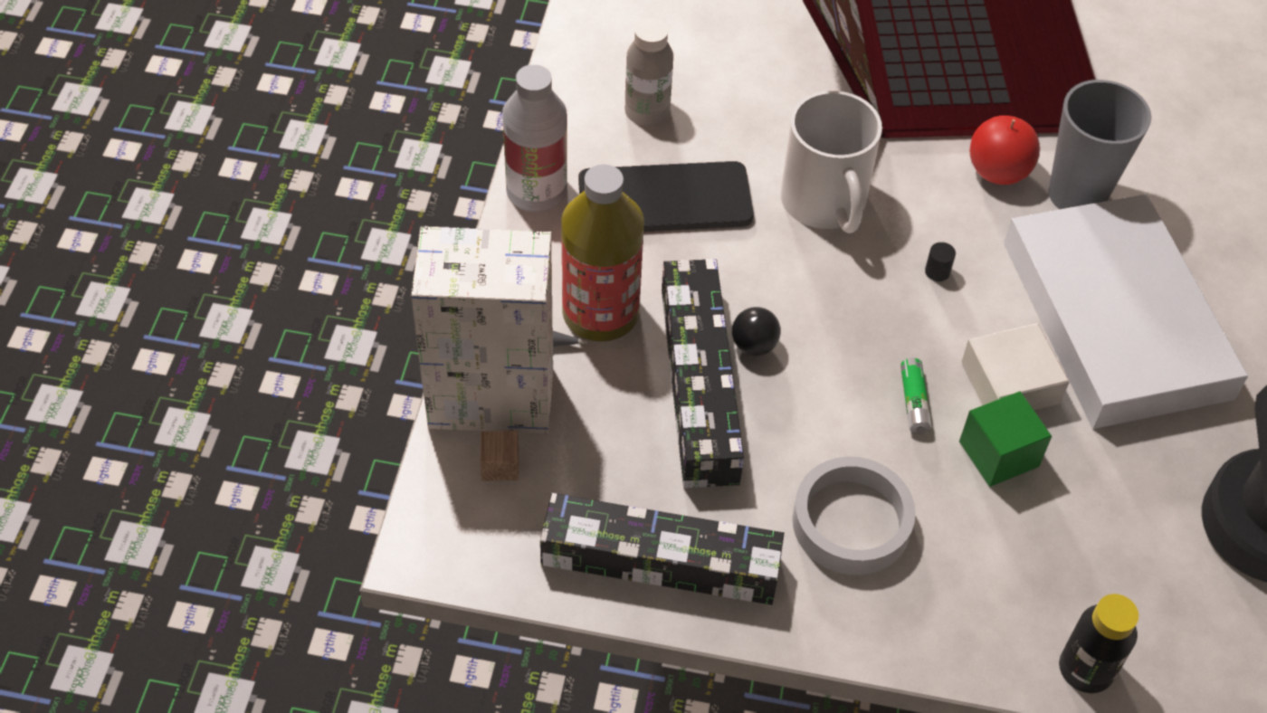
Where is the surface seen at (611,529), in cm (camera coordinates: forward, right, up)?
(132.4, -1.7, -13.2)

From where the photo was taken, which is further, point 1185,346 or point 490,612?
point 1185,346

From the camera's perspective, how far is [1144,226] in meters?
1.520

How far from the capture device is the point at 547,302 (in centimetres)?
129.1

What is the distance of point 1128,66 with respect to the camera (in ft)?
5.531

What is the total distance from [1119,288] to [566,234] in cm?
47.8

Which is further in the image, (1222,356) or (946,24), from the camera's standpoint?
(946,24)

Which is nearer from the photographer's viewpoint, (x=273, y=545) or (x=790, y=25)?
(x=790, y=25)

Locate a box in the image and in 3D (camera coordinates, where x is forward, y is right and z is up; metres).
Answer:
(701, 375), at (1.407, 0.055, -0.015)

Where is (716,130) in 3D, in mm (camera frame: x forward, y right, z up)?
(1621, 77, 211)

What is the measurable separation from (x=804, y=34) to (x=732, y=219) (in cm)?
25.7

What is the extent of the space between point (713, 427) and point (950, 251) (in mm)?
289

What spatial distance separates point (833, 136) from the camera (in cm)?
156.5

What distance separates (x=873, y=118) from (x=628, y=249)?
10.89 inches

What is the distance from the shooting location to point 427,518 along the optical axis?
4.495 ft

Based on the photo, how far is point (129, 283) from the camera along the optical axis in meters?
2.590

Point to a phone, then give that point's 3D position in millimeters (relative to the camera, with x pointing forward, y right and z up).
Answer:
(688,194), at (1563, 49, 146)

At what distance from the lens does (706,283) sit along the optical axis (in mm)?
1462

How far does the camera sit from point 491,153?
276.2 centimetres
